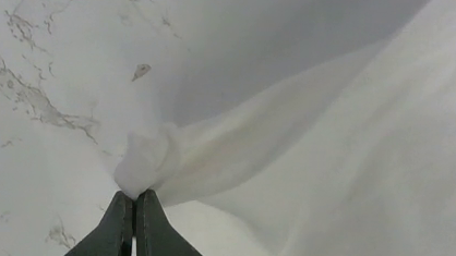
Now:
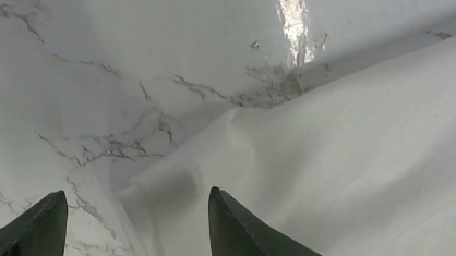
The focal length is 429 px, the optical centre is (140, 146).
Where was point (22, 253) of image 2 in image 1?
on the gripper
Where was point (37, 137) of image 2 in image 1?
[98, 208]
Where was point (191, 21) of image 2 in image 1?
[193, 123]
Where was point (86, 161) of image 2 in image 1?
hidden
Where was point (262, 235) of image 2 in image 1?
on the gripper
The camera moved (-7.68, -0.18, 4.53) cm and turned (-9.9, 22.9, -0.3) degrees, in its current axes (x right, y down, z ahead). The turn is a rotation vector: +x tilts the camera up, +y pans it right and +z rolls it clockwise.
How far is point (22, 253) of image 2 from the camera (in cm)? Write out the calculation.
Match in image 1: it moves with the camera, so can't triangulate
Estimated depth ≈ 9.3 cm
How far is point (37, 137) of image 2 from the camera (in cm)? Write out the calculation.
Match in image 1: (98, 208)
Lens distortion: small
Without the rotation = (98, 208) rotated by (9.9, -22.9, 0.3) degrees = (-92, 135)
Disparity in x = -92 - 37 = -129 px
Pixels from centre = -92 - 140 = -232 px
Depth = (focal length · move right - pixels from centre · move ahead) / disparity = (429 · (-7.68) - (-232) · 4.53) / (-129) = (-3294.72 - (-1050.96)) / (-129) = -2243.76 / (-129) = 17.4 cm
